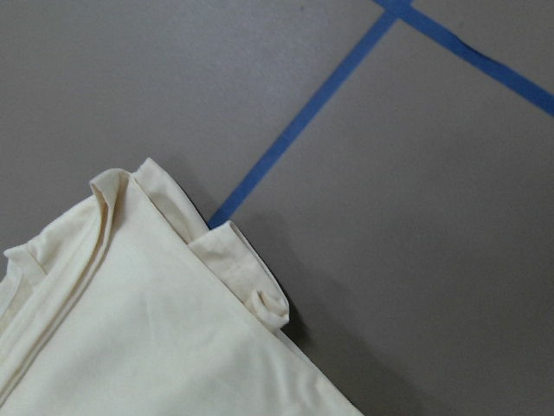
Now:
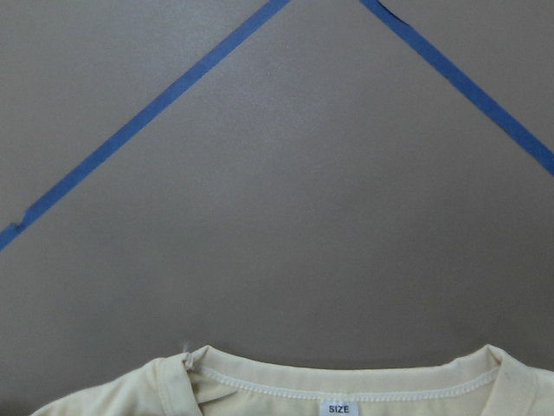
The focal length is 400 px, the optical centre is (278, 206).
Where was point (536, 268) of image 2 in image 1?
out of view
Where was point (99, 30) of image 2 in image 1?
[176, 116]
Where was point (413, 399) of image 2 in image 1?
out of view
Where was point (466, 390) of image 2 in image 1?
out of view
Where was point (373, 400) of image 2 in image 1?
out of view
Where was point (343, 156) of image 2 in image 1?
[448, 217]
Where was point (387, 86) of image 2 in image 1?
[486, 134]
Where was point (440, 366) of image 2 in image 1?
out of view
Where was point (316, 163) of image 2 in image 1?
[420, 228]
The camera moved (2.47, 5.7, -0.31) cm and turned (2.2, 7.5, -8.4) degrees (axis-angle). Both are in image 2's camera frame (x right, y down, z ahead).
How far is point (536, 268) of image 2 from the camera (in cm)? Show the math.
Match in image 1: out of view, so can't triangulate
Depth ≈ 21.5 cm
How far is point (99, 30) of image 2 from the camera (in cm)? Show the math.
Match in image 1: (176, 116)
Lens distortion: small
Without the rotation = (176, 116) rotated by (-2.2, -7.5, 8.4) degrees = (133, 110)
Parallax in y = 110 - 30 = 80 px
Pixels from centre = 110 - 206 = -96 px
Depth = (focal length * move down - pixels from centre * move ahead) / parallax = (400 * 5.7 - (-96) * (-0.31)) / 80 = (2280 - 29.76) / 80 = 2250.24 / 80 = 28.1 cm
